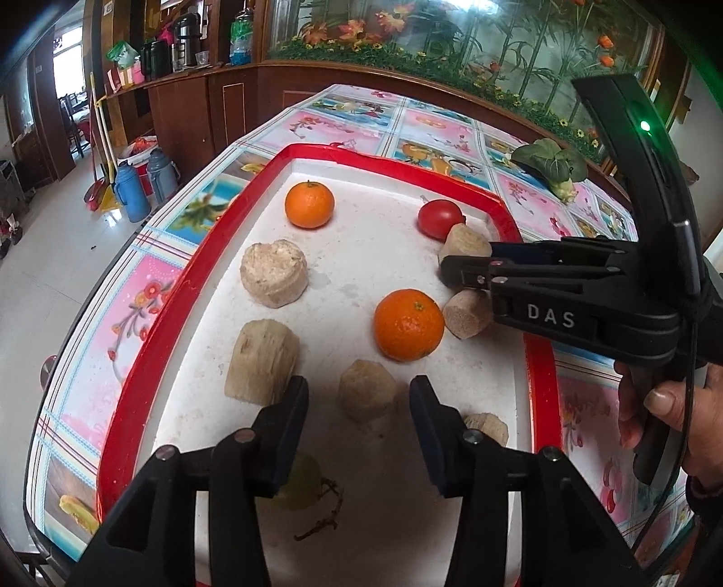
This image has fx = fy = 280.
- Calculate the distance from the red tomato at <439, 218> to the green grape at <301, 482>.
1. 342 mm
2. 180 mm
- 2.
- Between point <229, 123> and the green grape at <301, 482>, what's closest to the camera?
1. point <229, 123>
2. the green grape at <301, 482>
- 2.
- whether the leafy green vegetable at <549, 165> is farther from the viewer than the red tomato at <439, 218>
1. Yes
2. No
- 1.
- How far is point <517, 168> to the leafy green vegetable at <549, 165>?
1. 59 mm
2. 41 mm
- 1.
- Depth of point <517, 168> from the viewer?
1. 360 mm
2. 622 mm
- 1.
- From this vantage point, how far off is point <144, 432>?
1. 93 mm
2. 197 mm
- 1.
- Compute the depth of point <291, 489> in camera coordinates.
1. 39 mm
2. 85 mm
- 2.
